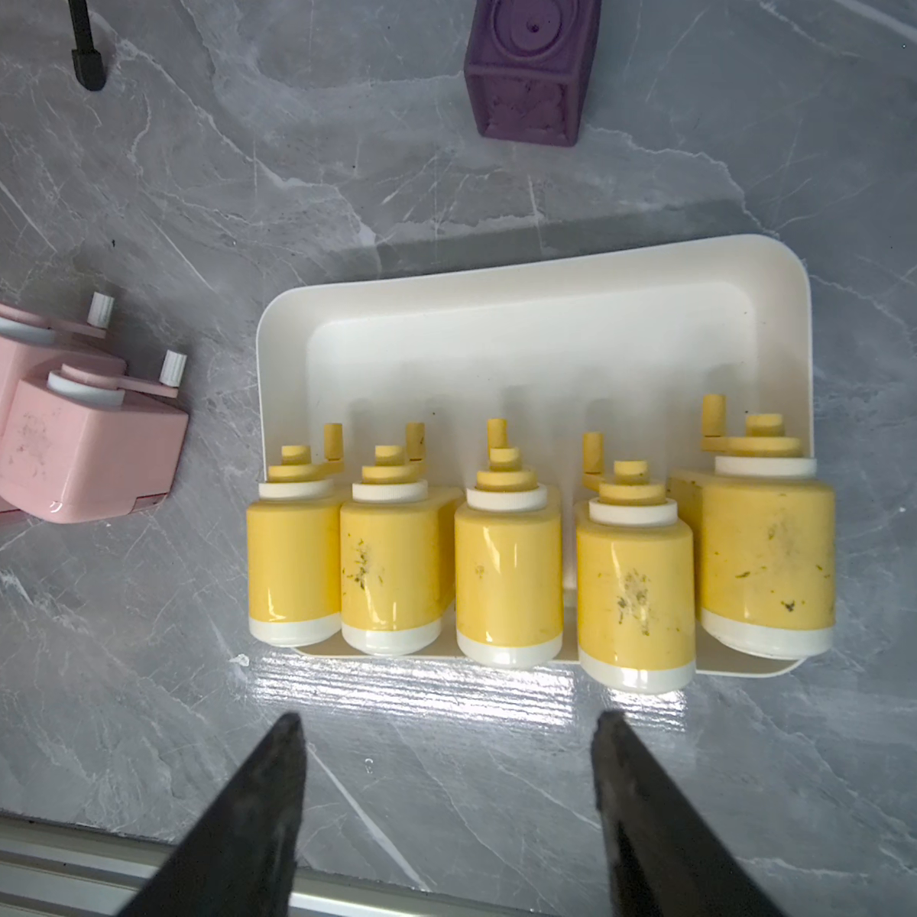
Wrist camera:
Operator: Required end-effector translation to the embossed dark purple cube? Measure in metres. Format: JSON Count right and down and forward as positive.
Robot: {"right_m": 0.034, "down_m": -0.135, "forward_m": 0.225}
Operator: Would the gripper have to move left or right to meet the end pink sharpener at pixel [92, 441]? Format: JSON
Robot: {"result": "left"}
